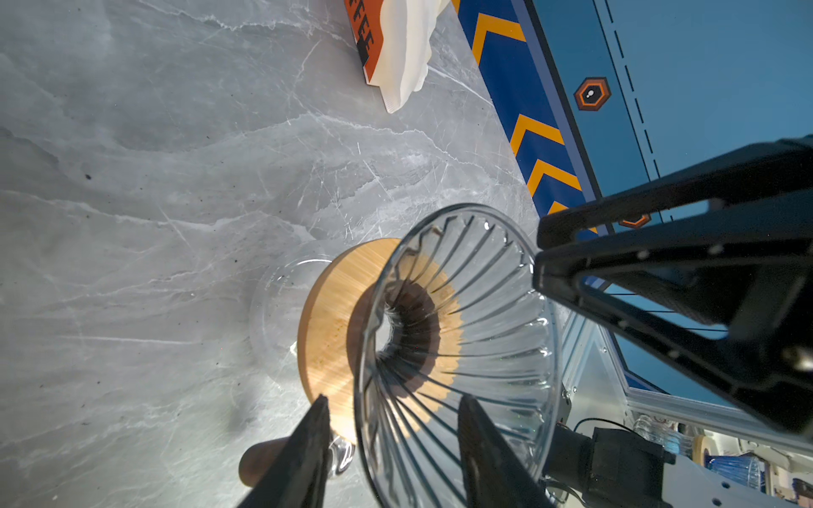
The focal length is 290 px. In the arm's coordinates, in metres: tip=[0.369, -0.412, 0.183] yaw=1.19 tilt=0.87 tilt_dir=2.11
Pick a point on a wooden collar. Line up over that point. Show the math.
Wooden collar: pixel (335, 316)
Where the gripper would land: (335, 383)
Error right in the picture ≈ -0.001 m
Error up in the picture ≈ 0.027 m
Picture right, in the arm's axes = (cos(yaw), sin(yaw)) = (cos(1.19), sin(1.19)) = (0.372, 0.928)
Picture up, in the arm's axes = (-sin(yaw), cos(yaw)) = (-0.928, 0.372)
Move = error right × picture right + error up × picture up = -0.001 × (0.372, 0.928) + 0.027 × (-0.928, 0.372) = (-0.025, 0.009) m
Target = tip + move = (0.369, -0.412) + (-0.025, 0.009) = (0.344, -0.403) m
Distance to move = √((-0.025)² + 0.009²) = 0.027 m
Lined up before moving (within 0.02 m)? 0.027 ≥ 0.02, so no
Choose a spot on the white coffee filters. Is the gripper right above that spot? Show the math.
White coffee filters: pixel (405, 53)
Where the gripper would land: (335, 383)
Error right in the picture ≈ 0.084 m
Error up in the picture ≈ 0.249 m
Picture right, in the arm's axes = (cos(yaw), sin(yaw)) = (cos(1.19), sin(1.19)) = (0.372, 0.928)
Picture up, in the arm's axes = (-sin(yaw), cos(yaw)) = (-0.928, 0.372)
Move = error right × picture right + error up × picture up = 0.084 × (0.372, 0.928) + 0.249 × (-0.928, 0.372) = (-0.200, 0.171) m
Target = tip + move = (0.369, -0.412) + (-0.200, 0.171) = (0.169, -0.241) m
Distance to move = √((-0.200)² + 0.171²) = 0.263 m
Lined up (within 0.02 m)? 0.263 ≥ 0.02, so no
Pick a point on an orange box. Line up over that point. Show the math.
Orange box: pixel (360, 39)
Where the gripper would land: (335, 383)
Error right in the picture ≈ 0.064 m
Error up in the picture ≈ 0.292 m
Picture right, in the arm's axes = (cos(yaw), sin(yaw)) = (cos(1.19), sin(1.19)) = (0.372, 0.928)
Picture up, in the arm's axes = (-sin(yaw), cos(yaw)) = (-0.928, 0.372)
Move = error right × picture right + error up × picture up = 0.064 × (0.372, 0.928) + 0.292 × (-0.928, 0.372) = (-0.247, 0.168) m
Target = tip + move = (0.369, -0.412) + (-0.247, 0.168) = (0.122, -0.244) m
Distance to move = √((-0.247)² + 0.168²) = 0.299 m
Lined up before moving (within 0.02 m)? 0.299 ≥ 0.02, so no
